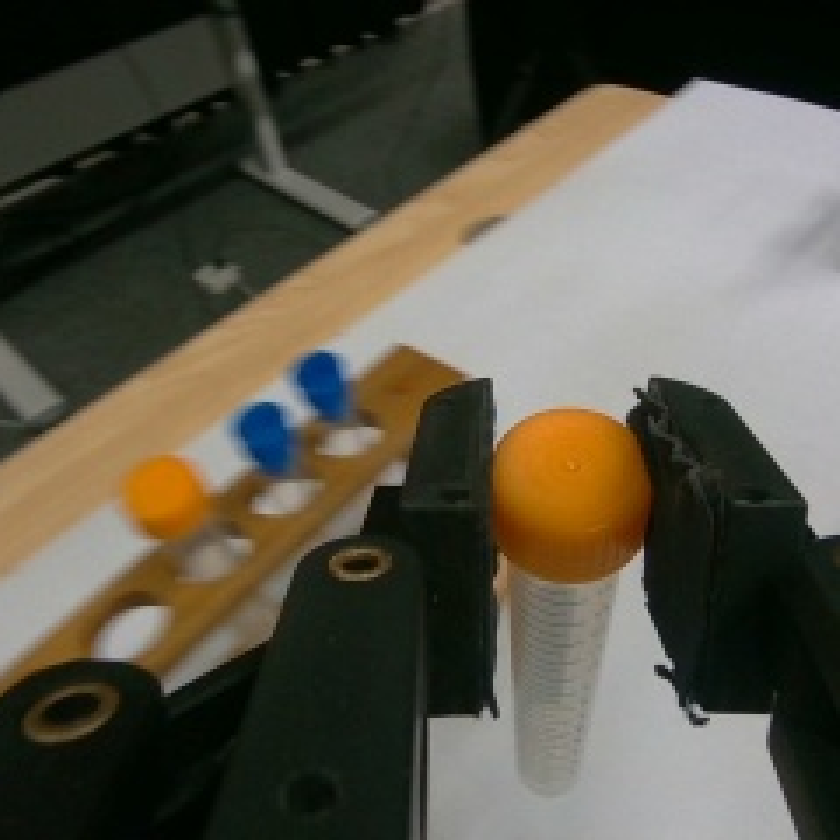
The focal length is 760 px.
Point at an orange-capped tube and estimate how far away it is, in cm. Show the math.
Location: (169, 495)
Edges: (158, 540), (208, 496)
Size in pixels = √((208 - 158)² + (540 - 496)²) = 67 px
Real size ≈ 1.7 cm
Depth = focal length · real size / size in pixels = 760 · 1.7 / 67 = 19.3 cm
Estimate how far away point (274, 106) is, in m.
2.160
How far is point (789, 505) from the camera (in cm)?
7.1
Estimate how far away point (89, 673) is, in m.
0.061
